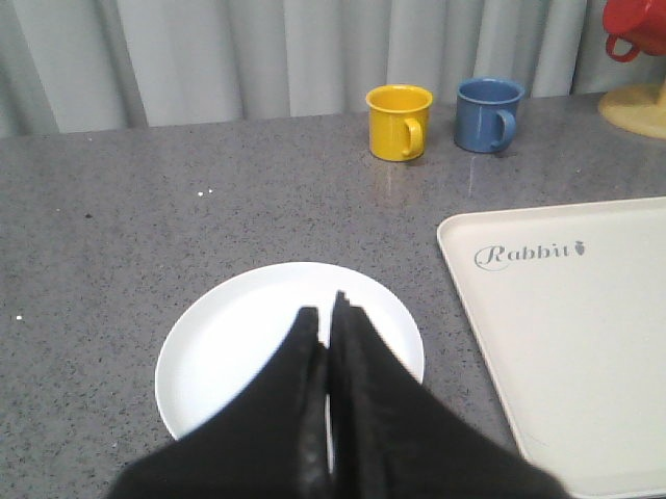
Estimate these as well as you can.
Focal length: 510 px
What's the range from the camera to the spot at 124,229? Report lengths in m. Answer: 0.520 m from the camera.
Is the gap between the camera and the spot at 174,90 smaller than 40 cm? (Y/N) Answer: N
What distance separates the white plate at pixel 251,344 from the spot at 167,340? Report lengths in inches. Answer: About 2.4 in apart.
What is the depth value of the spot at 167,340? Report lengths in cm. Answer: Somewhere near 37.0 cm.
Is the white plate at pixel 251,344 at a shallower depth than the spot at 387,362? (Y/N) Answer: N
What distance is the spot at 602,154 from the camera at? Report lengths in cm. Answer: About 59.4 cm.
